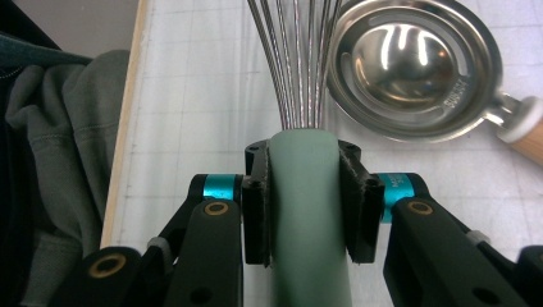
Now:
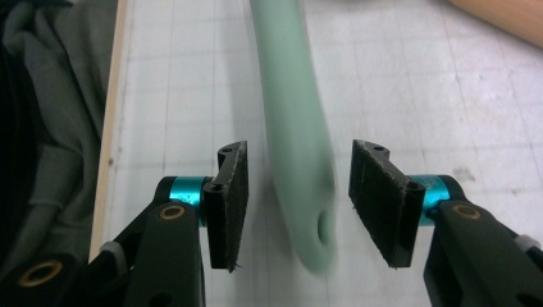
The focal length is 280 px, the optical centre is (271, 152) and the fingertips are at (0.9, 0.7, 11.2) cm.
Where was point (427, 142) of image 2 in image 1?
out of view
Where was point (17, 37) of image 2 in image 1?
[20, 113]
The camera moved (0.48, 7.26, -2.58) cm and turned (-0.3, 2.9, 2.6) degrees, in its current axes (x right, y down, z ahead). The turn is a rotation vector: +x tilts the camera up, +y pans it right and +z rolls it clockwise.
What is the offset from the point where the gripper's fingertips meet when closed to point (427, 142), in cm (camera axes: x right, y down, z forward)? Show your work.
Match in image 1: out of view, so can't triangulate
Estimated depth ≈ 12.6 cm
Right of the camera = (x − centre x) × depth ÷ focal length = (427 − 271) × 12.6 ÷ 280 = 7.0 cm
Down from the camera = (y − centre y) × depth ÷ focal length = (142 − 152) × 12.6 ÷ 280 = -0.5 cm
From the fingertips = (right, down, depth) − fingertips = (7.0, -0.5, 12.6) − (0.9, 0.7, 11.2) = (6.1, -1.2, 1.4) cm
If I closed now, would that point be between the fingertips? no
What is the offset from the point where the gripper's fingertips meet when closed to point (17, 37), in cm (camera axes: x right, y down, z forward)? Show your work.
Match in image 1: (20, 113)
Lens distortion: small
Corrected for the turn = (20, 113) rotated by (0.3, -2.9, -2.6) degrees = (-9, 122)
Disparity in y = 122 − 37 = 85 px
Pixels from centre = 122 − 152 = -30 px
Depth = (focal length × move down − pixels from centre × move ahead) ÷ disparity = (280 × 7.26 − (-30) × (-2.58)) ÷ 85 = (2032.8 − 77.4) ÷ 85 = 1955.4 ÷ 85 = 23.0 cm
Right of the camera ≈ -21.1 cm
Down from the camera ≈ -9.5 cm
From the fingertips = (right, down, depth) − fingertips = (-21.1, -9.5, 23.0) − (0.9, 0.7, 11.2) = (-22.0, -10.2, 11.8) cm
If I closed now, would that point be between the fingertips? no
